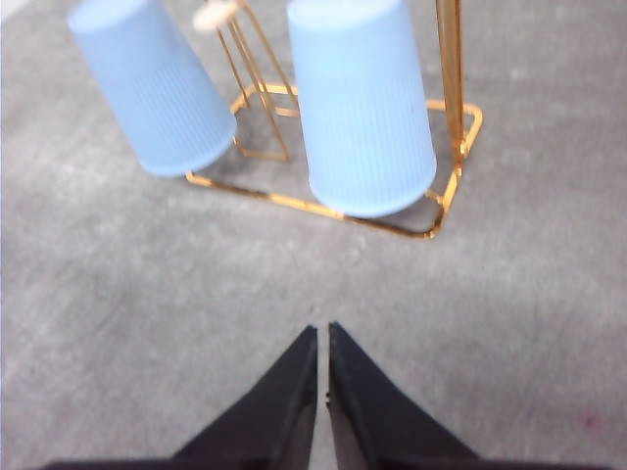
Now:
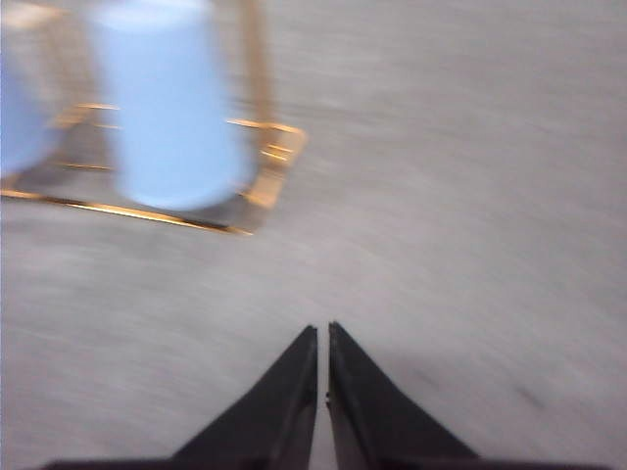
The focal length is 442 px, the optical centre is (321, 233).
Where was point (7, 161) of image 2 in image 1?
[202, 157]
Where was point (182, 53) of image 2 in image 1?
[392, 55]
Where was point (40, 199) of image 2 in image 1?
[228, 189]
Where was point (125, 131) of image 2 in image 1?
[323, 139]
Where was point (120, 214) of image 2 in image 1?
[302, 210]
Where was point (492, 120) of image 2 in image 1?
out of view
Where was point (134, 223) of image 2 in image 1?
[314, 219]
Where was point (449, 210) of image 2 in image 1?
out of view
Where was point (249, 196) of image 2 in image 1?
[431, 194]
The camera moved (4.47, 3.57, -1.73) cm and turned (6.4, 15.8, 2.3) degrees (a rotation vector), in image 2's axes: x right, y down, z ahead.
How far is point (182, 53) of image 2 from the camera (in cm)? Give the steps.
Same point in image 1: (392, 55)
Lens distortion: small
With the camera's turn undone = (392, 55) rotated by (-6.4, -15.8, -2.3) degrees = (263, 111)
Shift in x = 263 - 182 = 81 px
Pixels from centre = 263 - 321 = -58 px
Depth = (focal length * move right - pixels from centre * move ahead) / shift = (442 * 4.47 - (-58) * (-1.73)) / 81 = (1975.74 - 100.34) / 81 = 1875.4 / 81 = 23.2 cm
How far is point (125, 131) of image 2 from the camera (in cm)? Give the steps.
Same point in image 1: (323, 139)
Lens distortion: small
With the camera's turn undone = (323, 139) rotated by (-6.4, -15.8, -2.3) degrees = (196, 190)
Shift in x = 196 - 125 = 71 px
Pixels from centre = 196 - 321 = -125 px
Depth = (focal length * move right - pixels from centre * move ahead) / shift = (442 * 4.47 - (-125) * (-1.73)) / 71 = (1975.74 - 216.25) / 71 = 1759.49 / 71 = 24.8 cm
